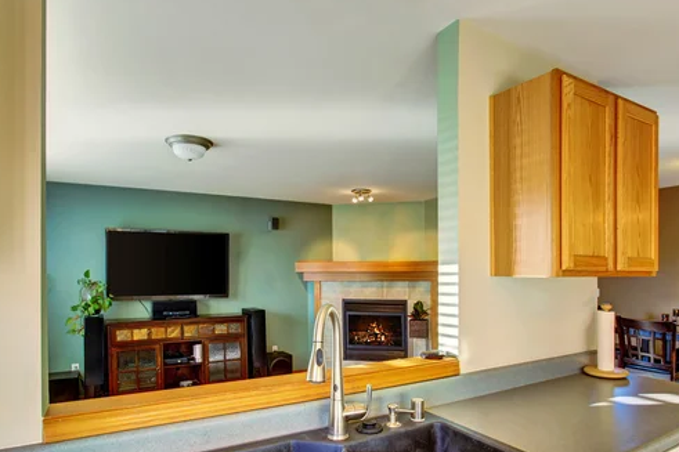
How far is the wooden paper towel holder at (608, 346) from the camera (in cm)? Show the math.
Endpoints: (610, 303), (591, 376)
True size ≈ 35.5 cm
Apparent size = sqrt((610 - 591)^2 + (376 - 303)^2) = 75 px
Focal length ≈ 430 px
Distance from the camera = focal length * true size / apparent size = 430 * 35.5 / 75 = 203.5 cm
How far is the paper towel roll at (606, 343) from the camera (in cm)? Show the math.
Endpoints: (606, 310), (605, 370)
True size ≈ 29.0 cm
Apparent size = sqrt((606 - 605)^2 + (370 - 310)^2) = 60 px
Distance from the camera = focal length * true size / apparent size = 430 * 29.0 / 60 = 207.8 cm
